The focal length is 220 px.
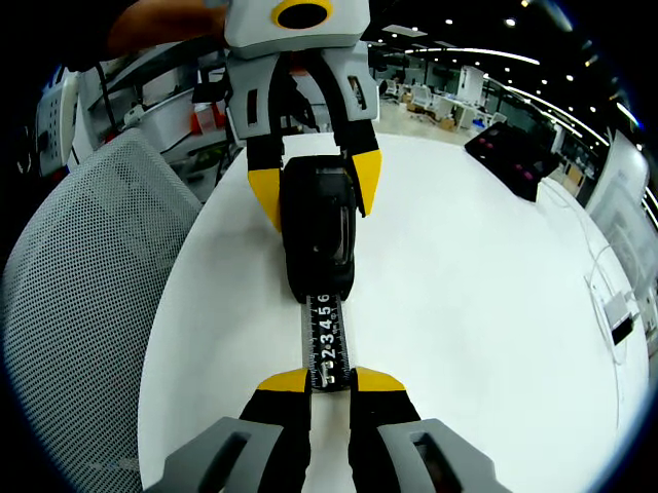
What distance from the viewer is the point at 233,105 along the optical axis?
4.23 inches

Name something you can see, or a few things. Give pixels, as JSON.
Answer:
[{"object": "grey mesh chair", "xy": [92, 267]}]

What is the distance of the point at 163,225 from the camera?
20.4cm

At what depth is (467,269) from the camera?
0.562 ft

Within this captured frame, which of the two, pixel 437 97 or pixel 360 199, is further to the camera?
pixel 437 97

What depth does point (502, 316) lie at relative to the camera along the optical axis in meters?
0.140

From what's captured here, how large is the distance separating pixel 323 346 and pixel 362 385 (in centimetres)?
4.4

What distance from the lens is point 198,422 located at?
0.092 m

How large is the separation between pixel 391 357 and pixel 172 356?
15.7cm

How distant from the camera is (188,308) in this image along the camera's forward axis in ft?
0.485

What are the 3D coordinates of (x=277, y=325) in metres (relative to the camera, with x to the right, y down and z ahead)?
(-0.038, 0.045, 0.145)

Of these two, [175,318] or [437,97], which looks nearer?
[175,318]

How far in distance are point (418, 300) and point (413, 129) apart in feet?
10.091

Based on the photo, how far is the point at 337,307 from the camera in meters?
0.147

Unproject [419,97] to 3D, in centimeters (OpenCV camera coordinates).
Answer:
(155.5, -285.7, 278.1)

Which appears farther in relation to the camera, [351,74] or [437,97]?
[437,97]

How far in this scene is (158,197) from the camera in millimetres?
201

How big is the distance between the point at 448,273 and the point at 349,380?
0.123 m
